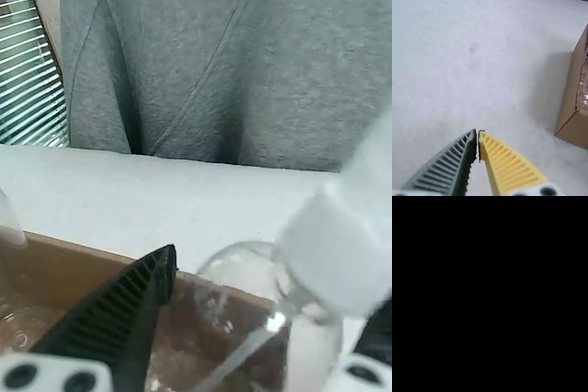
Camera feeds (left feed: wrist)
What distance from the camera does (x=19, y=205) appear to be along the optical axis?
0.30 metres

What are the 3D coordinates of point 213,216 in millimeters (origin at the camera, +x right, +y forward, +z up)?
(13, 278, -16)

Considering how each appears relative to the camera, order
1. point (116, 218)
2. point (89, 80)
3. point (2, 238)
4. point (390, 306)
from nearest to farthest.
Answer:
point (390, 306) → point (2, 238) → point (116, 218) → point (89, 80)

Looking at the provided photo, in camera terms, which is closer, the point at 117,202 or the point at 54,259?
the point at 54,259

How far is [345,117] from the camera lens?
0.30 meters

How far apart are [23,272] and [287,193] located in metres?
0.20

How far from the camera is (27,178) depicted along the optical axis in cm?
33.9

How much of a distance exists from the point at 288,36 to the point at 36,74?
0.93m

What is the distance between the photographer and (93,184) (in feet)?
1.06

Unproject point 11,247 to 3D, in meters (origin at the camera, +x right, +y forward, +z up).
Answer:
(-0.083, 0.168, -0.023)

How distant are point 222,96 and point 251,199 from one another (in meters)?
0.11

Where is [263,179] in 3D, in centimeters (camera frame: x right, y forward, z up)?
(5.9, 31.6, 1.4)

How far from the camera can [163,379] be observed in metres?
0.17

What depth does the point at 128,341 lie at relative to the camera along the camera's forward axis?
0.09 meters

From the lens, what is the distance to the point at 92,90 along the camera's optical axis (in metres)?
0.37

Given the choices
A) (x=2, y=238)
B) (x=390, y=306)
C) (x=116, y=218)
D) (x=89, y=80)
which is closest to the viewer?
(x=390, y=306)

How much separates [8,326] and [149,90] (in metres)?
0.26

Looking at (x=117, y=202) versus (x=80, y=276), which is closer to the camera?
(x=80, y=276)

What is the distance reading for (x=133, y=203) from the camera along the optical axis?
29.9 cm

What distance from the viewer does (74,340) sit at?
8.7 centimetres

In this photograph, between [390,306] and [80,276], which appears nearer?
[390,306]

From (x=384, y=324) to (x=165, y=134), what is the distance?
32.6 centimetres

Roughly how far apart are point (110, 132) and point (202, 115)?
0.10m
